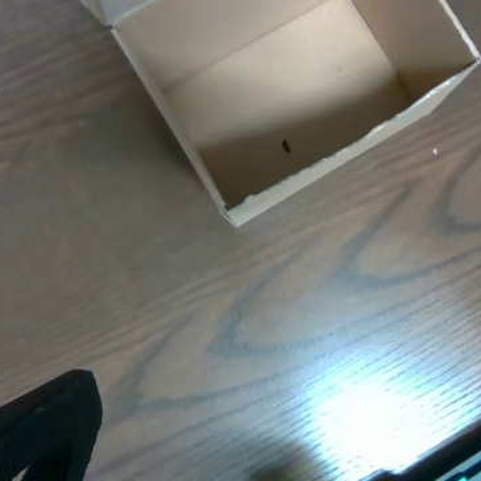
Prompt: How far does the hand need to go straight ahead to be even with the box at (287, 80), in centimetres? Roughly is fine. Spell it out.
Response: Thirty-two centimetres.

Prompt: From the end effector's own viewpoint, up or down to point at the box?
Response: Up.

